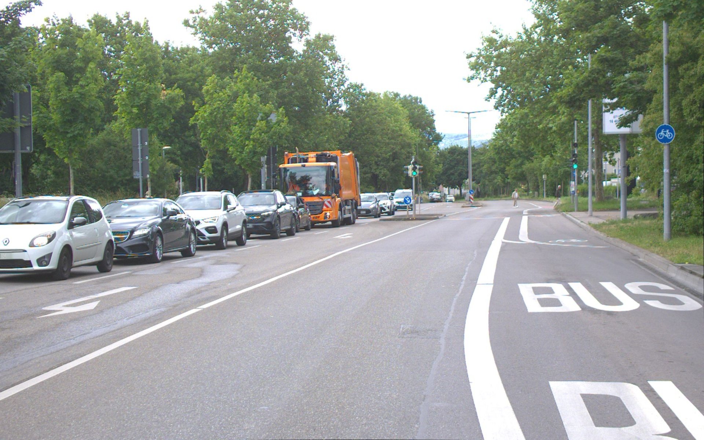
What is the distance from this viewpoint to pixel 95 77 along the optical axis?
38348 millimetres

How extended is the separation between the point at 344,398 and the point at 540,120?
6251cm

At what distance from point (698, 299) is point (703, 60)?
12.2 m

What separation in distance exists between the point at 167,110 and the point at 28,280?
26.0 m

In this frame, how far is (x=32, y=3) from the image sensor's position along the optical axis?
31266mm

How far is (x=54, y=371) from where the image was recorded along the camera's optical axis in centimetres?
998

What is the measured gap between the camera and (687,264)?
19698 millimetres

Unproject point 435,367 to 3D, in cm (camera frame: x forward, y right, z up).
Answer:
(1049, 71, -126)

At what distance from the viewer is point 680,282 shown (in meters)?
18.3

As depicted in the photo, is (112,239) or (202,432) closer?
(202,432)

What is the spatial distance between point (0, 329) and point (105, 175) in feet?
175

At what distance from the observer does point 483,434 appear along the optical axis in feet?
25.1

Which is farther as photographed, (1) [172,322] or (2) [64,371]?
(1) [172,322]

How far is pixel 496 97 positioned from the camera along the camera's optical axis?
75040 millimetres

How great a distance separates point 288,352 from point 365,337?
1.32m

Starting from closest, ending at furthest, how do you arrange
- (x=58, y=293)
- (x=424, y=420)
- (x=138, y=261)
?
(x=424, y=420)
(x=58, y=293)
(x=138, y=261)

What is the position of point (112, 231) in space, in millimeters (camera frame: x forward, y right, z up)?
(23348, -4412, -289)

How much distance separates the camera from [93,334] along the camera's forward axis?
12.7 m

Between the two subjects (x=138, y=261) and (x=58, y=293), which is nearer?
(x=58, y=293)

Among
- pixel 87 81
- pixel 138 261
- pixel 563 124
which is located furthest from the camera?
pixel 563 124

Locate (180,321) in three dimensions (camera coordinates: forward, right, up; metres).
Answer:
(13.69, -1.84, -1.15)

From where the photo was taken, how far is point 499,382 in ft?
31.4

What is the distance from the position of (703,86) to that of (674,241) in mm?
3954
